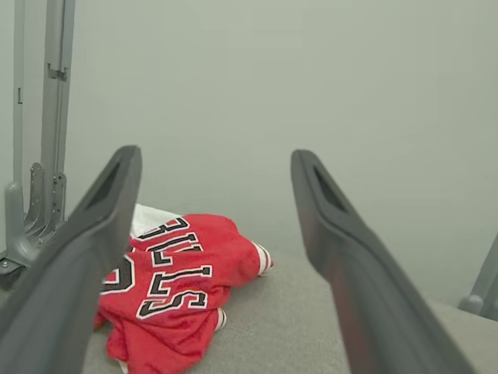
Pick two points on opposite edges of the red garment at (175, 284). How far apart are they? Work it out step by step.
True span ≈ 18.1 cm
Endpoints: (118, 360), (226, 219)
Apparent span = √((226 − 118)² + (360 − 219)²) = 178 px
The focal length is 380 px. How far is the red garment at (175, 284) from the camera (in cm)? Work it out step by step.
Depth = focal length × true span ÷ apparent span = 380 × 18.1 ÷ 178 = 38.6 cm
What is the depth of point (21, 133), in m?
0.773
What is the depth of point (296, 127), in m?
0.660
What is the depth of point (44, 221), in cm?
85.7
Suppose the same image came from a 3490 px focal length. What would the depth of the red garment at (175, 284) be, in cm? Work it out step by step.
Depth = focal length × true span ÷ apparent span = 3490 × 18.1 ÷ 178 = 354.9 cm
